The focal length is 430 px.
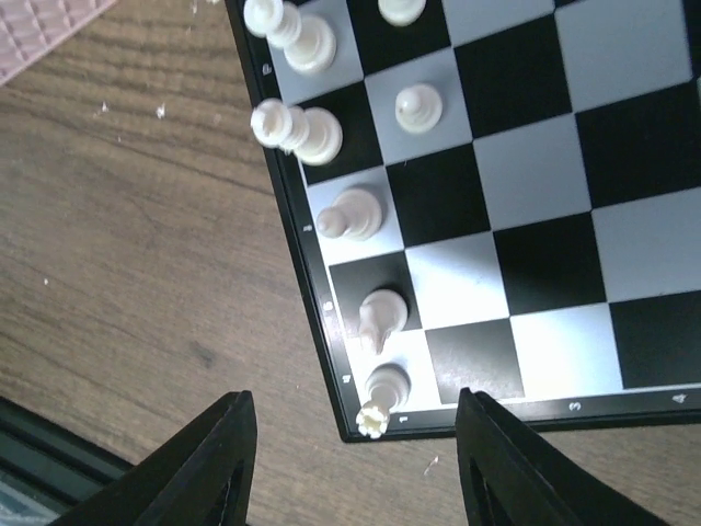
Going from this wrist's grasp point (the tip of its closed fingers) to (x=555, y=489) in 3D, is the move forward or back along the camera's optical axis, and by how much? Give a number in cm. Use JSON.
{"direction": "back", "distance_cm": 3.9}

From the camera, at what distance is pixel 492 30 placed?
0.450 feet

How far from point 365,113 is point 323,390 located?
0.409ft

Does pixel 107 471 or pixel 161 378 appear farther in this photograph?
pixel 107 471

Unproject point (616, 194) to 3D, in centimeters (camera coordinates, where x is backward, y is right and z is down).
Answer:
(-13.5, 8.5, -2.2)

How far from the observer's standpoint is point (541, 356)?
15.2 cm

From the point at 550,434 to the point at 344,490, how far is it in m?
0.10

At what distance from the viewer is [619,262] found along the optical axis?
0.14 m

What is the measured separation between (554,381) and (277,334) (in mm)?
119

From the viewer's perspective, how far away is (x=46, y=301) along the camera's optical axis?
0.25m

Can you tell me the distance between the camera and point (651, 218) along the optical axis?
13.3cm

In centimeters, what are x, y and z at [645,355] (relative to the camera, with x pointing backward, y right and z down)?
(-14.1, 9.9, 3.1)

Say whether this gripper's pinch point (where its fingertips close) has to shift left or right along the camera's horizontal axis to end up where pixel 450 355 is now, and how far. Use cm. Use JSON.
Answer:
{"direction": "right", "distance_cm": 3.7}

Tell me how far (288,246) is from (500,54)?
10.2 centimetres

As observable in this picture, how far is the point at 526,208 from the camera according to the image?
0.472 ft

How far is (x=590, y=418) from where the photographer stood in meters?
0.15

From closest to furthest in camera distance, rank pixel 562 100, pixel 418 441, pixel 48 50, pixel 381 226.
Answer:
pixel 562 100, pixel 381 226, pixel 418 441, pixel 48 50

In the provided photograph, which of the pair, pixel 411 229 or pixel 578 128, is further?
pixel 411 229

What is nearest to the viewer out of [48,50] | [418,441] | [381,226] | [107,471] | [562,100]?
[562,100]

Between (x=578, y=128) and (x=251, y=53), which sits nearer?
(x=578, y=128)

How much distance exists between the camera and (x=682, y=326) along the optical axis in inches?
5.37

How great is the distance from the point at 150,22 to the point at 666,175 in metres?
0.21

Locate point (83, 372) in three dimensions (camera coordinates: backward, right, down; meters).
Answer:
(-0.248, -0.155, 0.064)

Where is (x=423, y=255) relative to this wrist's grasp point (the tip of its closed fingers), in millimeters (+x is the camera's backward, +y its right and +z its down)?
(-63, 26, -37)

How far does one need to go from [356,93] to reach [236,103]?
0.207ft

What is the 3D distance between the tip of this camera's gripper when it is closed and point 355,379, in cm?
8.3

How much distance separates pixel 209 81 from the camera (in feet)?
0.62
